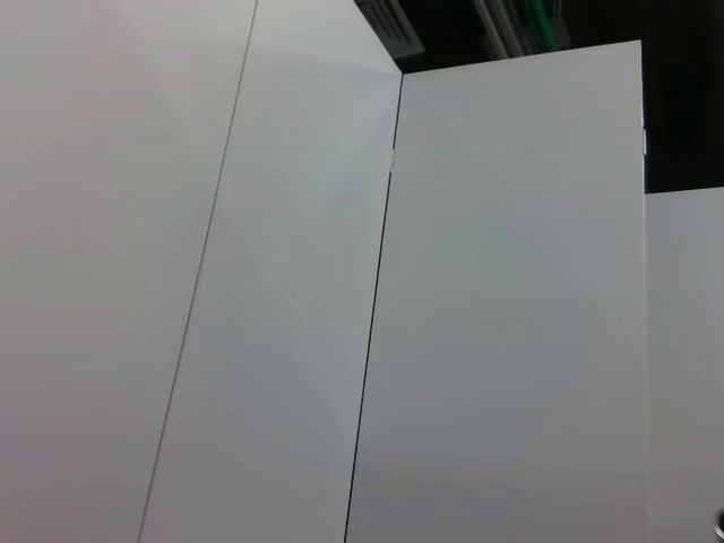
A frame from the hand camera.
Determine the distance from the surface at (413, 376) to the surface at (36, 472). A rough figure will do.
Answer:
55 centimeters
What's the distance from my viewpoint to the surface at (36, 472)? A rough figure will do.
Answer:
52 centimeters
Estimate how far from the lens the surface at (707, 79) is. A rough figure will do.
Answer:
317 centimeters
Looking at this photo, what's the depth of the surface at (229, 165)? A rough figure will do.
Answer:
74 centimeters
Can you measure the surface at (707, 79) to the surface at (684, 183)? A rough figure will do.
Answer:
56 centimeters
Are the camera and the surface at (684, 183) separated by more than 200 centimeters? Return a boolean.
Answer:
true
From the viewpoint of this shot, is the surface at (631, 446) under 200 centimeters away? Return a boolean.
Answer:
true
